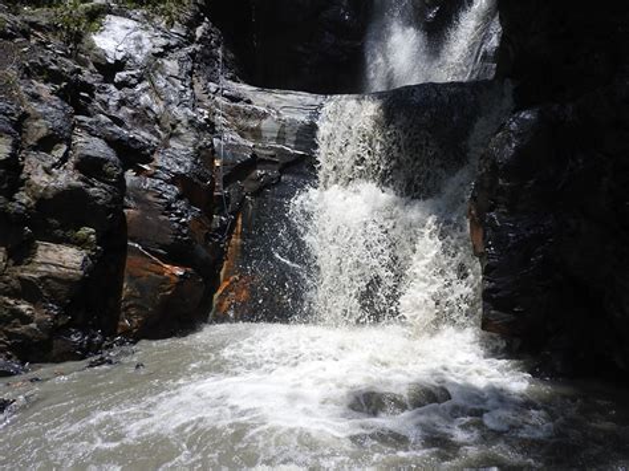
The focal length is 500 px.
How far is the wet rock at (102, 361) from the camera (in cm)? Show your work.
Endpoints: (86, 366), (115, 361)
Physical span ~ 35.9 cm
Span in pixels = sqrt((115 - 86)**2 + (366 - 361)**2) = 29 px
Depth = focal length * physical span / span in pixels = 500 * 35.9 / 29 = 619.0 cm
